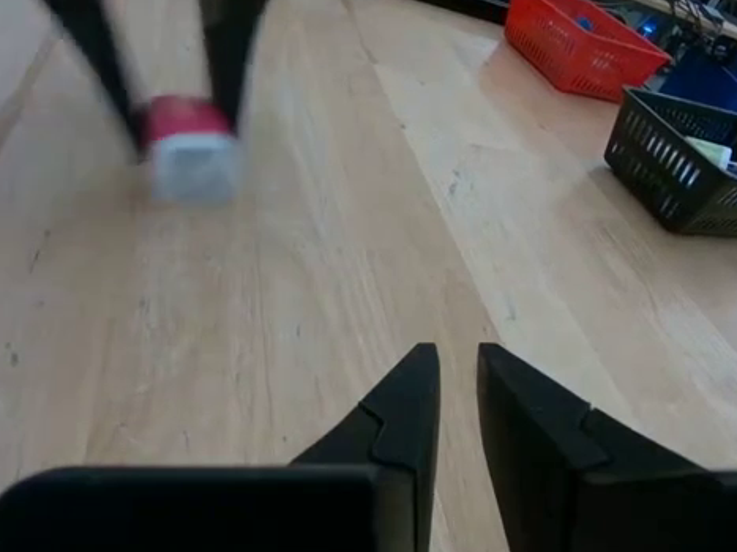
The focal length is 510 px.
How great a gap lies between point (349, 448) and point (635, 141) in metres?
0.35

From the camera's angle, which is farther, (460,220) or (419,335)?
(460,220)

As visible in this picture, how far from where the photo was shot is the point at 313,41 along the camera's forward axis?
0.38m

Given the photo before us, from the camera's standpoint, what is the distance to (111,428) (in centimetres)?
14.1

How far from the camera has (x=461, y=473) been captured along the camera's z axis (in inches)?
6.22

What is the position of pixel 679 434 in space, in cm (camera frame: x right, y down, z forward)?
(12.4, 6.3, 19.5)

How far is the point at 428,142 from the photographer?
0.32 meters

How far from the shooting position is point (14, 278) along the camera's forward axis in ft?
0.55

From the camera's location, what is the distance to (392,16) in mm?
479

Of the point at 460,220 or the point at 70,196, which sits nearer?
the point at 70,196

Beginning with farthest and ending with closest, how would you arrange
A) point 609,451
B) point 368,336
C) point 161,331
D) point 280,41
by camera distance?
point 280,41 → point 368,336 → point 161,331 → point 609,451

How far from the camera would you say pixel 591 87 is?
1.540ft

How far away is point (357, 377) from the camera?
0.571ft

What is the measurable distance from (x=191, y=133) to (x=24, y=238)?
0.224 ft

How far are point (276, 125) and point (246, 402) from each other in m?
0.17

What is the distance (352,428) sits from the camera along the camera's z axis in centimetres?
6.9

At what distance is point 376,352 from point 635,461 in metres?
0.13

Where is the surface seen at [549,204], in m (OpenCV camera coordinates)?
(0.110, -0.043, 0.303)

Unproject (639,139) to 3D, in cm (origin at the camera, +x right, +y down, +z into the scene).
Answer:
(18.4, -9.3, 33.4)

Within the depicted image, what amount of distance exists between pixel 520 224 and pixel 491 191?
29 millimetres

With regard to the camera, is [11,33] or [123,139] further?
[11,33]

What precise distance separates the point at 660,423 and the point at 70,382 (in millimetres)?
207

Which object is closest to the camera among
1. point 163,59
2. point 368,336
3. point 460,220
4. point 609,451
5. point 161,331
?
point 609,451
